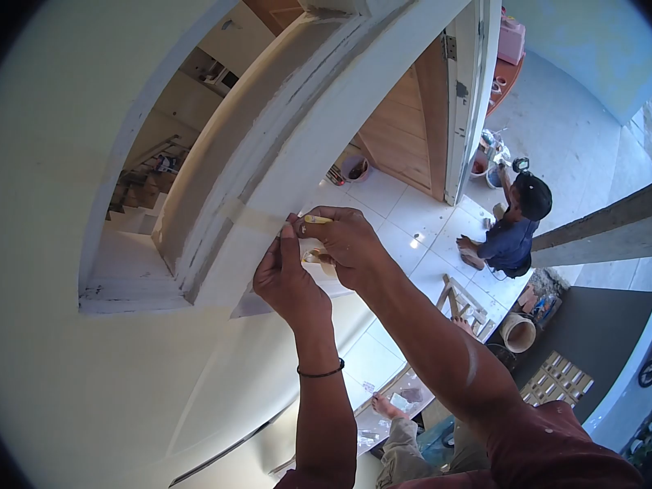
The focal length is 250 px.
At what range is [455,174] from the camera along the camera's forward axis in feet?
4.73

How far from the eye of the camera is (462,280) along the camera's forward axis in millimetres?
1989

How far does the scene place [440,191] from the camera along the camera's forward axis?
194.8cm

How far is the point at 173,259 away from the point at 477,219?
2.39 m

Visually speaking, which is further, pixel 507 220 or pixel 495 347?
pixel 495 347

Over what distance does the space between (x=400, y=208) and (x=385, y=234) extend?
298 mm

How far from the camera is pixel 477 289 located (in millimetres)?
1964

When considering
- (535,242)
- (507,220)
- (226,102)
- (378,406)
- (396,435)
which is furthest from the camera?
(535,242)

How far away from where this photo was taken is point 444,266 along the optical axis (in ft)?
7.05

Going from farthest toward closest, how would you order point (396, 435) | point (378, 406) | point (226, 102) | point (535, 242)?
point (535, 242)
point (378, 406)
point (396, 435)
point (226, 102)

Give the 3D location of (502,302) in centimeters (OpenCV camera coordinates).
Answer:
(166.9, 54.7, 190.9)

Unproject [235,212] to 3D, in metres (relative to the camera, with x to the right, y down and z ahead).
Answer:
(-0.091, -0.033, 0.239)

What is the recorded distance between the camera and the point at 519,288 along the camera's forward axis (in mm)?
1815

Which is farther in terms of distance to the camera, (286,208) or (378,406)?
(378,406)

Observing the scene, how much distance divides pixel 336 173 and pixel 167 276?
8.338 ft

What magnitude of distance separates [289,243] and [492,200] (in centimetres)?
256.2

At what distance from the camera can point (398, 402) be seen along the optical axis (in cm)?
109.8

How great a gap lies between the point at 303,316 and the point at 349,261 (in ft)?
0.27

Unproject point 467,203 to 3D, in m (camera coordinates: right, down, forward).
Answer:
(1.358, -0.405, 2.126)

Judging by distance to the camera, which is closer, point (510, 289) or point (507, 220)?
point (507, 220)

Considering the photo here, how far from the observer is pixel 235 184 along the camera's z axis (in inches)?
9.00

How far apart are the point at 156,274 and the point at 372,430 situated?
145.3 cm

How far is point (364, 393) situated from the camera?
232.3 cm
